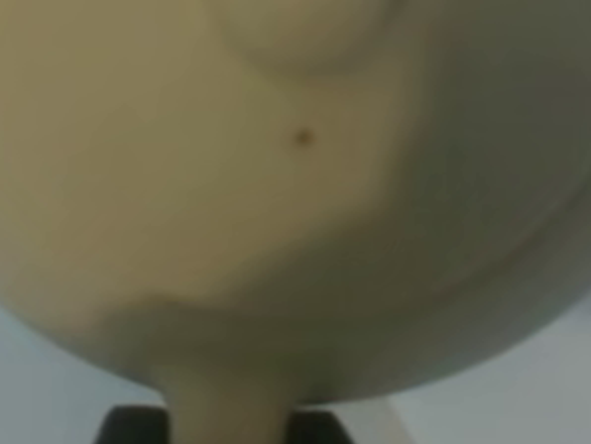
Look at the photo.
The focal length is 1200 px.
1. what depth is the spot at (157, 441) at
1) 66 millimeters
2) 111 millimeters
2
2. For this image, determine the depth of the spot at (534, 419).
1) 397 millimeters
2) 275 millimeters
2
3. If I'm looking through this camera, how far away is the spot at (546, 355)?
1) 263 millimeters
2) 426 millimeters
1
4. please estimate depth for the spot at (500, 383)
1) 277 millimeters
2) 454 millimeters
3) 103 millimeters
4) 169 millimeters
1
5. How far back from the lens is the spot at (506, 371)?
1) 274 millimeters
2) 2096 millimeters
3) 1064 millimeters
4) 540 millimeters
1
